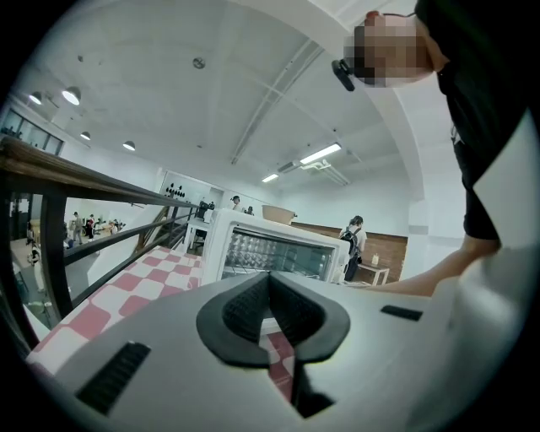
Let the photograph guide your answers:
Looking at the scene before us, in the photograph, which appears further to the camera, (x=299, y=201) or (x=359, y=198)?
(x=299, y=201)

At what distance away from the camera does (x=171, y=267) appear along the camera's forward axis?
41.8cm

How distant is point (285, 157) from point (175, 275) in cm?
455.7

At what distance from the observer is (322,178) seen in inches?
167.42

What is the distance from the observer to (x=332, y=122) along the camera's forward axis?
223.9 centimetres

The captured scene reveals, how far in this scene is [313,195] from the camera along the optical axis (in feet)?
15.153

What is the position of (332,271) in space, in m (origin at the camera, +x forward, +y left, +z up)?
(0.353, -0.205, -0.187)

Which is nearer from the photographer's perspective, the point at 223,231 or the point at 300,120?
the point at 223,231

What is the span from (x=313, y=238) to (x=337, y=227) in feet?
12.127

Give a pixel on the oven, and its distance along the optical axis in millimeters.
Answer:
(271,249), 537 millimeters

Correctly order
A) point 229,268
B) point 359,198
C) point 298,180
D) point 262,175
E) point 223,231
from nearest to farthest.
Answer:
point 223,231
point 229,268
point 359,198
point 298,180
point 262,175

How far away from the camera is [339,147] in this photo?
2238mm

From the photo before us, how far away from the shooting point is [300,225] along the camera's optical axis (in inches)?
191.02

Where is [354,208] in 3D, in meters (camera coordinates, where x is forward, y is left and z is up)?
(3.085, -2.386, 0.087)

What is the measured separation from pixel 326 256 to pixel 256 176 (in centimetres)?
596.1

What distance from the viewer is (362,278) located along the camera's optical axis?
2.418m

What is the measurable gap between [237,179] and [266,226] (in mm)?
5888

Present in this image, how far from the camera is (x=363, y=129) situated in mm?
1989
